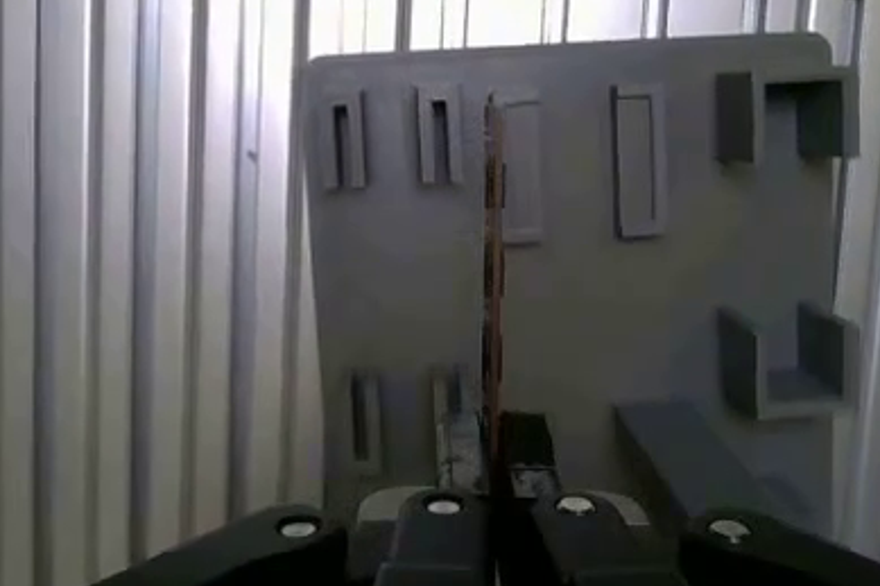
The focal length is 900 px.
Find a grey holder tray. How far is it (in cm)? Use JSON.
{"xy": [670, 166], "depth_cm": 34.9}
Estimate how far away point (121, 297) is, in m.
0.357
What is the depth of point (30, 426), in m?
0.361
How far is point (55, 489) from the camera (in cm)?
36.3
